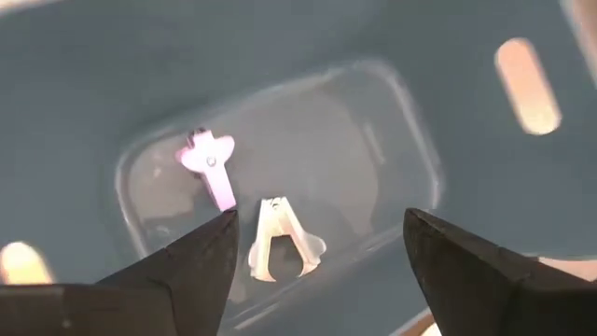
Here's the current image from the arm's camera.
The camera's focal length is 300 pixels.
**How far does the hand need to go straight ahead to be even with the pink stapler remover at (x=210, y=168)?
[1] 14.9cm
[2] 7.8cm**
[2] 7.8cm

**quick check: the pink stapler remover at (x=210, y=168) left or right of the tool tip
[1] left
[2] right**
[1] left

